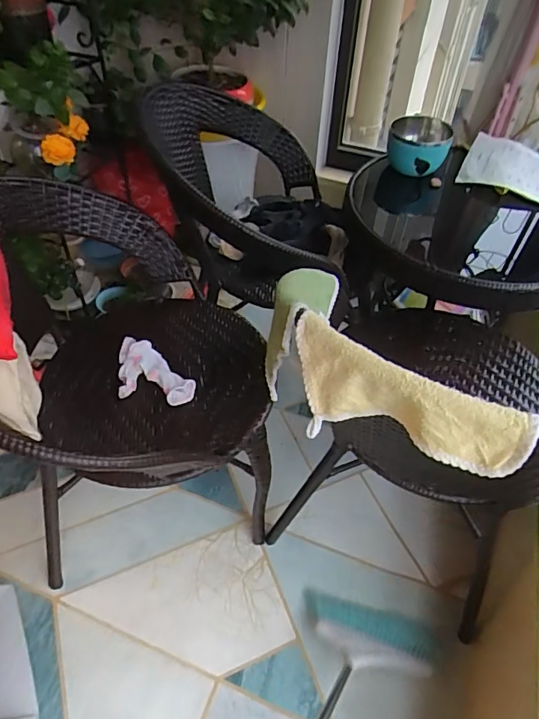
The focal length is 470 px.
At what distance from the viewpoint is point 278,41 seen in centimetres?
130.1

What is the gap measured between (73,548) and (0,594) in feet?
0.571

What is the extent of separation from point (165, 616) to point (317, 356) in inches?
30.04

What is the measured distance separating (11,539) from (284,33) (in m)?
1.461

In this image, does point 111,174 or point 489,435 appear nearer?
point 489,435

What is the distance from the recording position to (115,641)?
98.5 centimetres

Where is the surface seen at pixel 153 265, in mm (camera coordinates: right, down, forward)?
(-253, -206, 1038)

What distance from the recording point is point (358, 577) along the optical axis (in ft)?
3.539

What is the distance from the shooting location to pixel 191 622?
1.012 metres

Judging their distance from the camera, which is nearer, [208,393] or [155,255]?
[208,393]

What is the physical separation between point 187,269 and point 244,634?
787 millimetres

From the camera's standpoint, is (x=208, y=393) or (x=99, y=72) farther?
(x=99, y=72)

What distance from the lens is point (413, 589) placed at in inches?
41.59

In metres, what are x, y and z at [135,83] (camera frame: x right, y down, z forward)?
(-0.352, -0.723, 1.242)

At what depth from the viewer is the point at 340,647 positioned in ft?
2.945

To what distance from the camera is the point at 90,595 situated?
3.400 ft

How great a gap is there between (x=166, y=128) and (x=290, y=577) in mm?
1066

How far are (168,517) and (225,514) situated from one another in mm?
142

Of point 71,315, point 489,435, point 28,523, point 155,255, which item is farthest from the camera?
point 71,315

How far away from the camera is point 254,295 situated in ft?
3.668

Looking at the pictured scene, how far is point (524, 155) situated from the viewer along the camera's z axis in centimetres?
122.9

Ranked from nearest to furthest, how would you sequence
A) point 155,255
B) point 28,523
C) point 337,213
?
point 155,255
point 28,523
point 337,213

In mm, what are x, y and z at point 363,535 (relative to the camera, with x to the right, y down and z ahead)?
(227, 427, 1148)
